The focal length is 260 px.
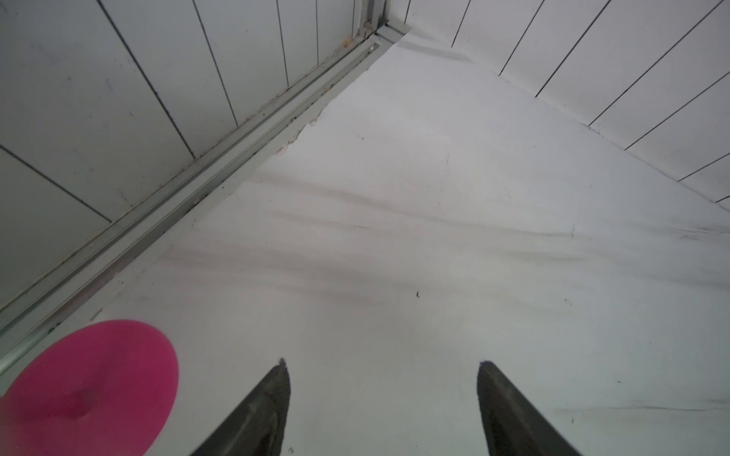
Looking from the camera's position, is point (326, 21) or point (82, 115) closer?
point (82, 115)

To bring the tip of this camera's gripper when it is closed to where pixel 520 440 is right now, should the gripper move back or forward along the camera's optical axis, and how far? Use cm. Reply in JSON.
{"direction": "back", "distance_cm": 5.1}

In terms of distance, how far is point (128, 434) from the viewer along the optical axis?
12.6 cm

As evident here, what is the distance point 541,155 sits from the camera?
0.281 meters

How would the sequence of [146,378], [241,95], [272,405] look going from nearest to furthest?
[272,405], [146,378], [241,95]

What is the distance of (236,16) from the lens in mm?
214

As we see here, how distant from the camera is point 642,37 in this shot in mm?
270

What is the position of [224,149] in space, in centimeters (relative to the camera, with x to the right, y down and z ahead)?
(-14.1, -6.9, 24.3)

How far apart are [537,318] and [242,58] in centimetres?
32.5

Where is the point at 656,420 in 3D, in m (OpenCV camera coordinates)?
(0.201, 0.128, 0.180)

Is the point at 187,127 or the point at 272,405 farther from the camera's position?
the point at 187,127

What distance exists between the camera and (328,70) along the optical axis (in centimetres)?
29.7

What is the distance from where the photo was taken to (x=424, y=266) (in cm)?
19.5

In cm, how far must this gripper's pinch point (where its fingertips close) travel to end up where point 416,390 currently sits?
8.2

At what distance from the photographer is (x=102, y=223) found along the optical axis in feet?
0.642

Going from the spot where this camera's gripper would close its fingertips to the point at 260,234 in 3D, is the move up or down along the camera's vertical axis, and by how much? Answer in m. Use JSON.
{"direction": "up", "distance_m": 0.046}

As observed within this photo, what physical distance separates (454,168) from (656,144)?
0.277m

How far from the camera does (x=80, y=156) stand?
16.8 centimetres

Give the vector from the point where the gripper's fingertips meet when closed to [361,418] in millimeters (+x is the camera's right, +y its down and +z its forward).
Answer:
(-7, 53, 52)

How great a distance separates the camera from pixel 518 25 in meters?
0.312

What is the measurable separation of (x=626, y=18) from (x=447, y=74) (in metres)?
0.184

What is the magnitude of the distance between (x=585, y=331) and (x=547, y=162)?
16.5cm

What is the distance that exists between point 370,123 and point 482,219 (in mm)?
134

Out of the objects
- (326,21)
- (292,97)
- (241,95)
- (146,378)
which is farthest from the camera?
(326,21)

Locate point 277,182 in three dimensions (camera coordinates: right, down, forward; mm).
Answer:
(-75, -33, 201)

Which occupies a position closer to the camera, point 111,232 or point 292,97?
point 111,232

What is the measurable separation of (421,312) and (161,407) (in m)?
0.155
